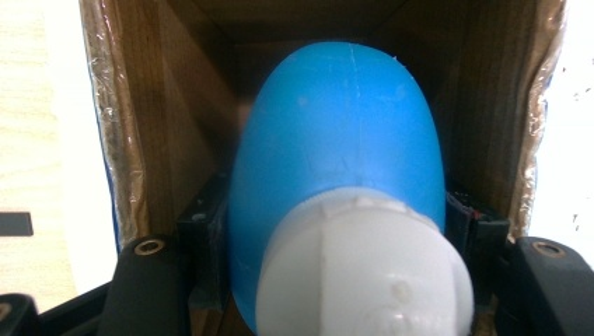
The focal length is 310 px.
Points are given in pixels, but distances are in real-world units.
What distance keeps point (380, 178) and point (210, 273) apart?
46 millimetres

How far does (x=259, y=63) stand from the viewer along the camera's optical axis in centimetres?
23.3

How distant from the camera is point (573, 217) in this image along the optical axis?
25.9 centimetres

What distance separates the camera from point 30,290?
0.880ft

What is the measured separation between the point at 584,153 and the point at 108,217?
1.295 ft

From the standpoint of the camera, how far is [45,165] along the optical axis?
0.245 metres

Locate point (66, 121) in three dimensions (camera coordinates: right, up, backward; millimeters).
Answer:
(-178, 37, -233)

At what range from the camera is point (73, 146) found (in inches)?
9.33

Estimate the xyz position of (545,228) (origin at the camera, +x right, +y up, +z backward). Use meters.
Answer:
(0.214, -0.052, -0.260)

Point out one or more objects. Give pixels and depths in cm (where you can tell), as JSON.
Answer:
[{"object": "white cap", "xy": [364, 273]}, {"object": "blue plastic bottle", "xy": [336, 140], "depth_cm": 7.1}, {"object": "open cardboard box", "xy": [140, 126]}]

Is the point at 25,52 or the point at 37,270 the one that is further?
the point at 37,270

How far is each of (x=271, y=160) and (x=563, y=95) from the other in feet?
0.915

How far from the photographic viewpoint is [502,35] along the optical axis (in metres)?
0.086

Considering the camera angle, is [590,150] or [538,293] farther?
[590,150]

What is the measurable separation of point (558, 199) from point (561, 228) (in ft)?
0.089

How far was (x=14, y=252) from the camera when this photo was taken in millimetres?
260

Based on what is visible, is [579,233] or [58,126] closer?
[58,126]

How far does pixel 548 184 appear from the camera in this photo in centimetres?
25.2
